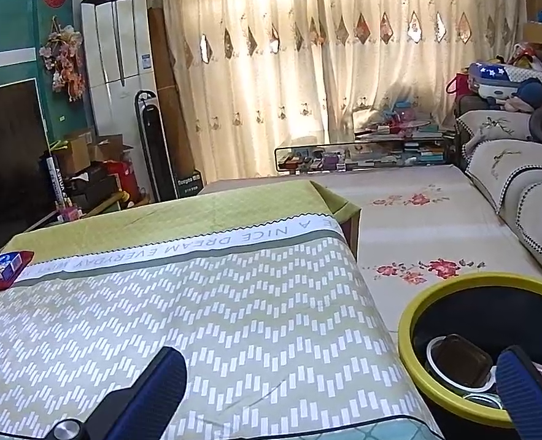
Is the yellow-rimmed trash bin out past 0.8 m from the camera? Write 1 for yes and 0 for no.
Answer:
0
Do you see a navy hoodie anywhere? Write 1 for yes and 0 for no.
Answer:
0
